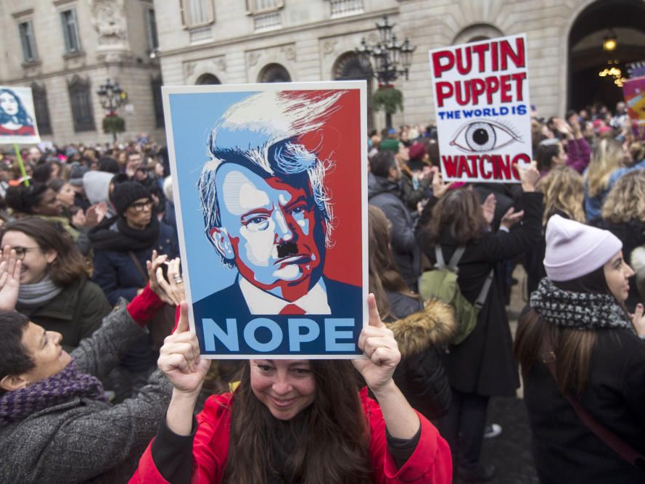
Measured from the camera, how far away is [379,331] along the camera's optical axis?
1215 mm

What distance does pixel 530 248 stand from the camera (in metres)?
3.01

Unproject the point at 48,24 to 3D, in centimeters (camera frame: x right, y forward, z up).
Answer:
(-1664, 2889, 1324)

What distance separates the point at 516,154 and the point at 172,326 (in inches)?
99.5

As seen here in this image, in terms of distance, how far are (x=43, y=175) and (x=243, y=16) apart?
1791 cm

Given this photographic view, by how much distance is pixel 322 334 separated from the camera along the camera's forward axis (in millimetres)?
1234

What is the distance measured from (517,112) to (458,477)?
2.41 meters

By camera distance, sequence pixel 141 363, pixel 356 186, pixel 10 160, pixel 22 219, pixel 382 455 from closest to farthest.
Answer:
pixel 356 186
pixel 382 455
pixel 22 219
pixel 141 363
pixel 10 160

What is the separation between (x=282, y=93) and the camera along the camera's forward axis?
3.51 ft

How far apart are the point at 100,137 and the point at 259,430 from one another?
98.0 feet

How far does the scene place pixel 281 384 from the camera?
1303 millimetres

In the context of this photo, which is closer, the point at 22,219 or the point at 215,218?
the point at 215,218

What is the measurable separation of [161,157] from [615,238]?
415 inches

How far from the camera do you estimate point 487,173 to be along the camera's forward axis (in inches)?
136

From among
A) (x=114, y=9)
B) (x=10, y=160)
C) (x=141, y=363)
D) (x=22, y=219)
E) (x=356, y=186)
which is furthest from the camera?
(x=114, y=9)

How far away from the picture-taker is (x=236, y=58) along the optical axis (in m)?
21.8

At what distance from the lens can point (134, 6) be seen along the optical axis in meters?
27.4

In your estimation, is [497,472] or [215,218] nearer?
[215,218]

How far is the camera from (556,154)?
4659 mm

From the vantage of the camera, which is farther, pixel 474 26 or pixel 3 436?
pixel 474 26

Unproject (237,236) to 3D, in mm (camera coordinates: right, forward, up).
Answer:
(-210, 1177, 14)

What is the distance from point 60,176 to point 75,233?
378 cm

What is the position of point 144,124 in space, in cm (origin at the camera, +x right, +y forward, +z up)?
(-1046, 2801, 692)
